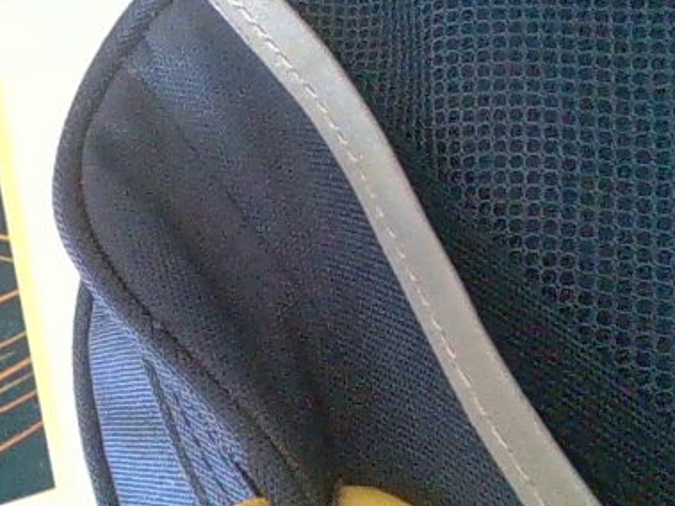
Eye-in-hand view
From the camera, how far is the spot at pixel (243, 339)?
93 mm
What's the camera depth reading for the spot at pixel (102, 391)?
112 mm
Estimate the distance between the camera and the spot at pixel (638, 323).
79 mm
